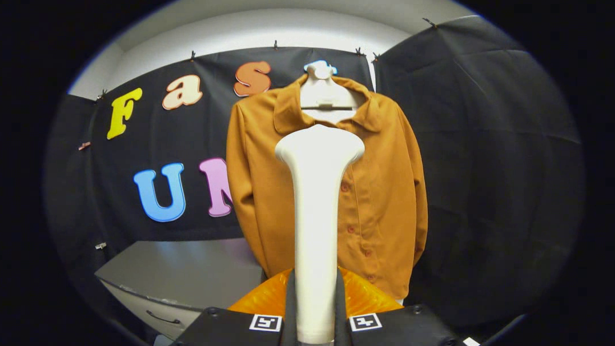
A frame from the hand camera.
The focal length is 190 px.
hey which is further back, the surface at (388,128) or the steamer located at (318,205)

That would be the surface at (388,128).

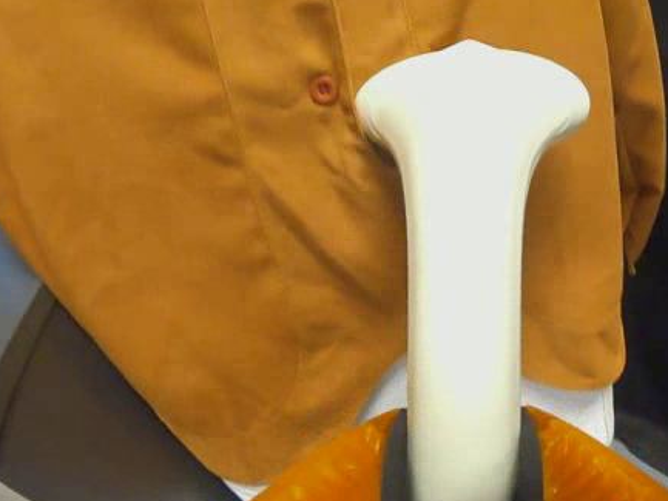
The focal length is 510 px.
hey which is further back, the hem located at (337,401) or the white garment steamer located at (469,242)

That would be the hem.

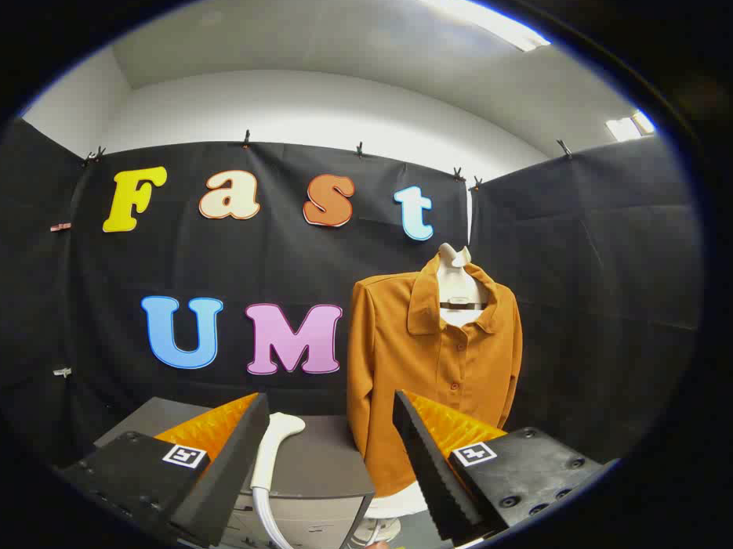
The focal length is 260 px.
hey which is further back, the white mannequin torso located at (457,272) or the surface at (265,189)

That would be the surface at (265,189).

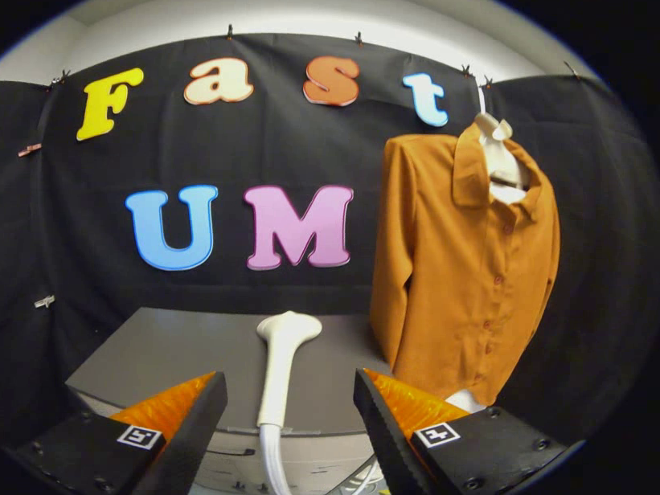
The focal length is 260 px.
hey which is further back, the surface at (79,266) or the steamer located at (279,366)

That would be the surface at (79,266).

